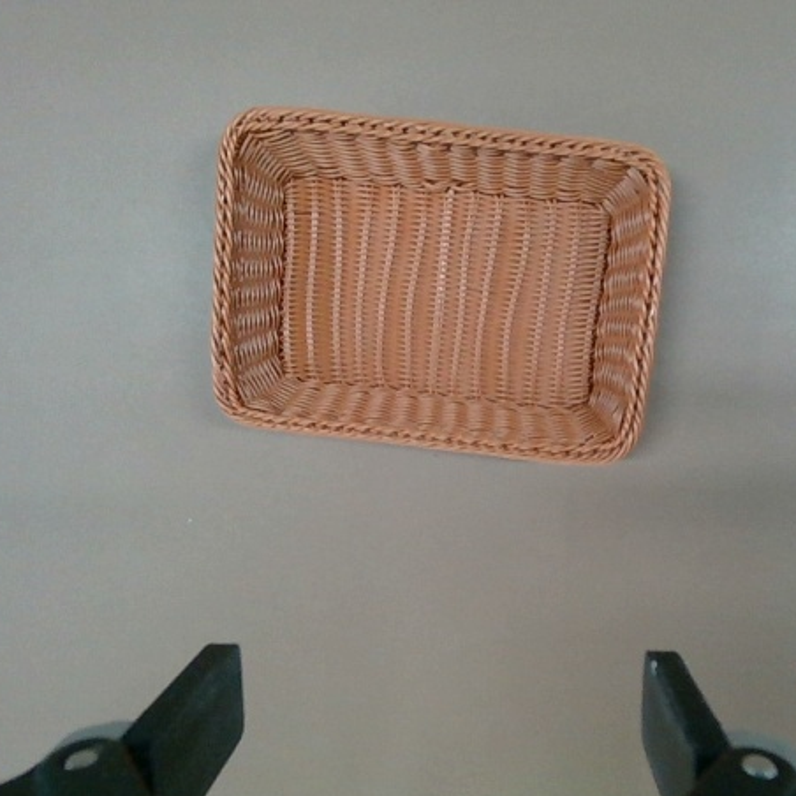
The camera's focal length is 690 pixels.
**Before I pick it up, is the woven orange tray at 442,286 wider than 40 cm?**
Nope.

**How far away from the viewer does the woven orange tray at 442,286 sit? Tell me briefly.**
Along the camera's viewing axis, the woven orange tray at 442,286 is 58 cm out.

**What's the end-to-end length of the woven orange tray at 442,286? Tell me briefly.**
Tip to tip, the woven orange tray at 442,286 measures about 34 cm.

